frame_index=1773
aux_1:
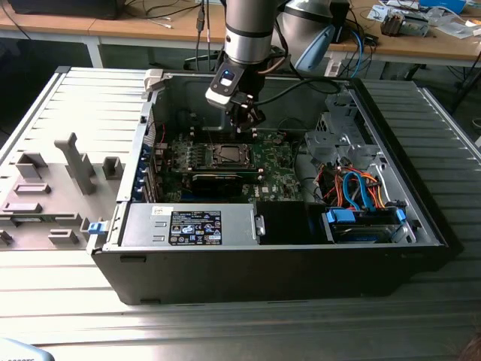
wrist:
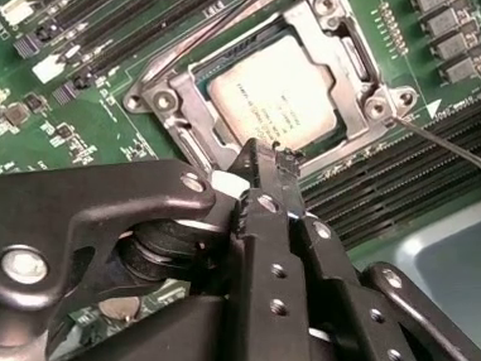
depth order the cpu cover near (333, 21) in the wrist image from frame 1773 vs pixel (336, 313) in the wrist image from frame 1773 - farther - The cpu cover near (333, 21) in the wrist image from frame 1773.
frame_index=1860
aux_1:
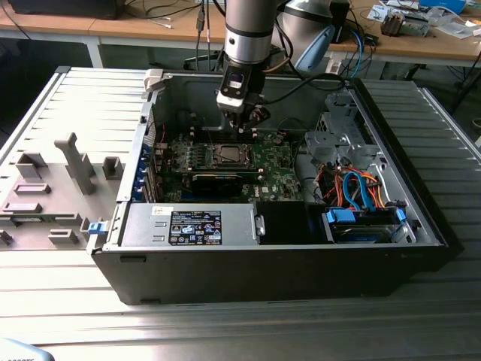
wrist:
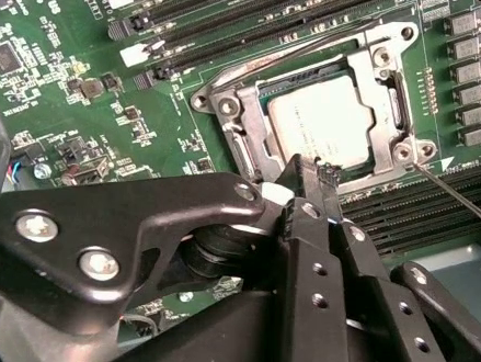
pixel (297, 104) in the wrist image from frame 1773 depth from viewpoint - 20 cm.
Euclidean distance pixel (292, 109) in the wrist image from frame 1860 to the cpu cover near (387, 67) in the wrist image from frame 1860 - 4 cm.
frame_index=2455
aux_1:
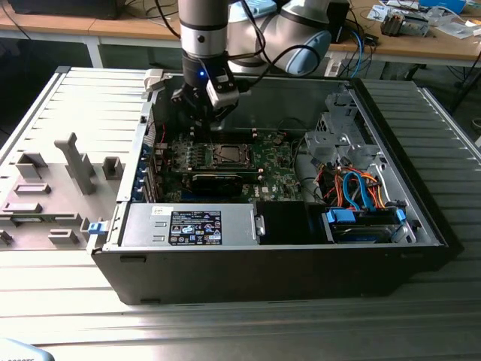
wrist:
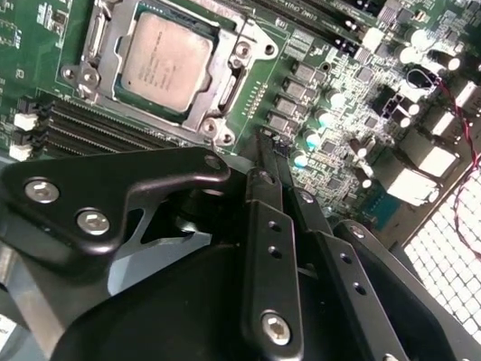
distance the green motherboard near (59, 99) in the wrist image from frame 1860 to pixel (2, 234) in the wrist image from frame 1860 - 15 cm.
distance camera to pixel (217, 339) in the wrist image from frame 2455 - 7 cm.
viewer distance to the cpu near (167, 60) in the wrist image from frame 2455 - 18 cm.
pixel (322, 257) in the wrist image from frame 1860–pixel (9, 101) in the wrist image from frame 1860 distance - 17 cm.
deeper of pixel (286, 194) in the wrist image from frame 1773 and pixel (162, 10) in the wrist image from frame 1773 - Pixel (162, 10) in the wrist image from frame 1773.
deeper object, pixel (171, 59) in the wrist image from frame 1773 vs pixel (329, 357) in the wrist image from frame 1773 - Pixel (171, 59) in the wrist image from frame 1773.
